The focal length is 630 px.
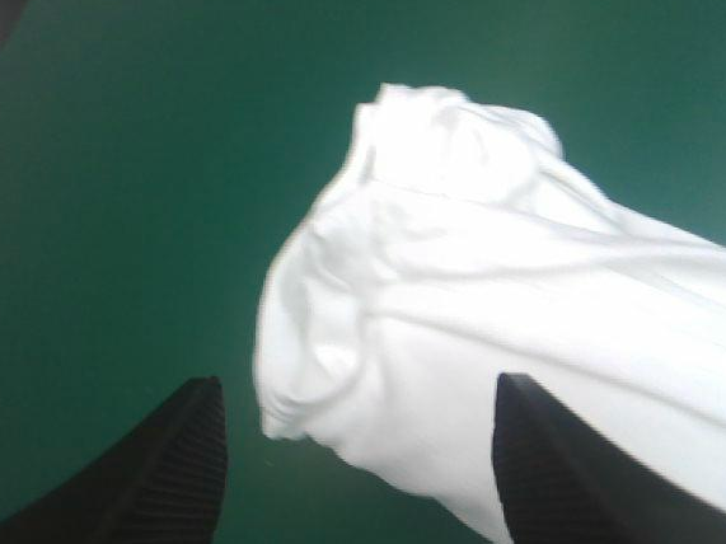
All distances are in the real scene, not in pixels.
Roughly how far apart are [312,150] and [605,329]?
17.3 cm

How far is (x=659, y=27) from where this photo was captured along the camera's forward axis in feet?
0.842

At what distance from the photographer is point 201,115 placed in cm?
38.0

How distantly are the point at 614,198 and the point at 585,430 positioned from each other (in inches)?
6.88

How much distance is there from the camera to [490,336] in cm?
25.3

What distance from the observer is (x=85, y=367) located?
1.227 feet

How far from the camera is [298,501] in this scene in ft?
0.938

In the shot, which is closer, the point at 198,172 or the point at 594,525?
the point at 594,525

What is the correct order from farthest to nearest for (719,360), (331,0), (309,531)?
(331,0) → (309,531) → (719,360)

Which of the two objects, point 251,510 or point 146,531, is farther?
point 251,510

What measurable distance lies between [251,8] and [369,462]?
278 millimetres

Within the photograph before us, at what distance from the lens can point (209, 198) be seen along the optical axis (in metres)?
0.359

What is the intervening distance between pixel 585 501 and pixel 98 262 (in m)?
0.368

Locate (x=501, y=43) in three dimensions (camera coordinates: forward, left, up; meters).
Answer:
(0.289, -0.064, 0.105)

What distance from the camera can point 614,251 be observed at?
0.241m

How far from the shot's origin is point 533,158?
269mm

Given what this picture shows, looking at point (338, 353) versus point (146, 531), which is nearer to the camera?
point (146, 531)

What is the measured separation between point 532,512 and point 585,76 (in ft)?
0.703

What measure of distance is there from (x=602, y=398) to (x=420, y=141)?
0.455ft

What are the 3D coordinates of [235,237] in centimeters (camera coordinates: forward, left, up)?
(34.2, 7.0, 1.9)

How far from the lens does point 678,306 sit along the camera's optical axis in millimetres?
226

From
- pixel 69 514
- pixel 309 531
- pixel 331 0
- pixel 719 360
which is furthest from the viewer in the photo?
pixel 331 0

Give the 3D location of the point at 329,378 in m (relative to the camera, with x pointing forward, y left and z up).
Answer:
(0.284, 0.015, -0.048)
